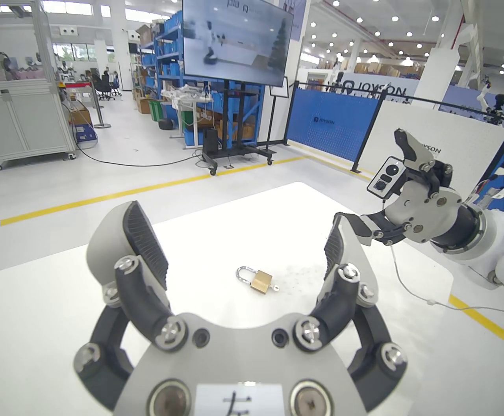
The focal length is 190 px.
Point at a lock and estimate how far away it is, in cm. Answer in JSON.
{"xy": [261, 282], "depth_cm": 38.6}
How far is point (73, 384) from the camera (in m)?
0.229
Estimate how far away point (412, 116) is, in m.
2.306
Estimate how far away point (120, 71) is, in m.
5.397
